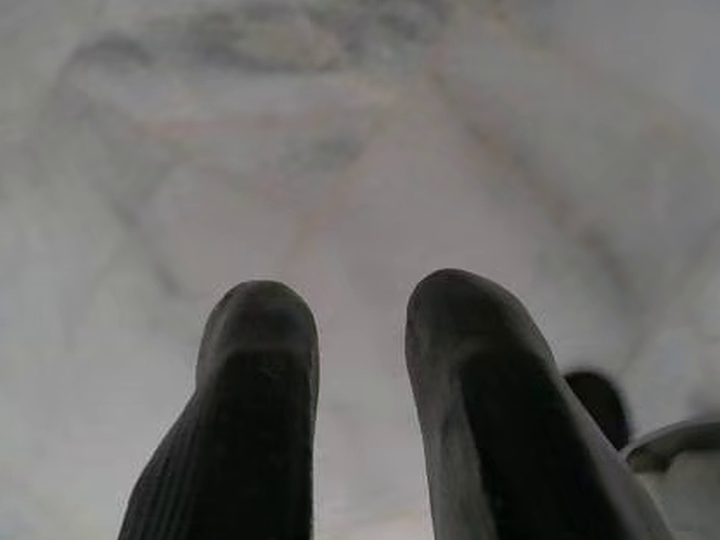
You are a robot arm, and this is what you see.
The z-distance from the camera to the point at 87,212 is 69.9 cm.
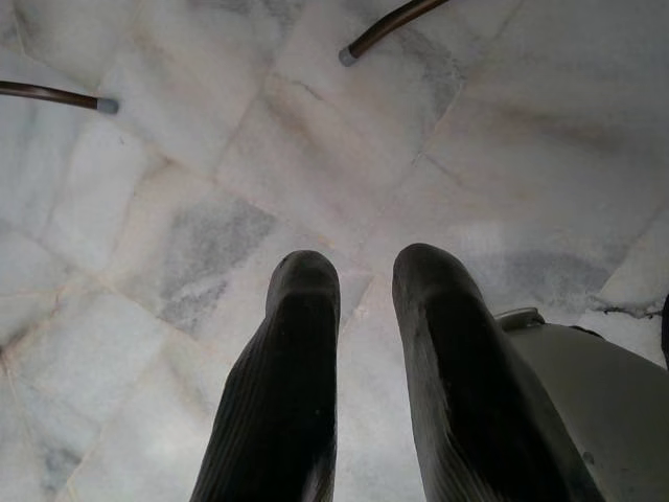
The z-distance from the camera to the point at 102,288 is 73.9 cm.
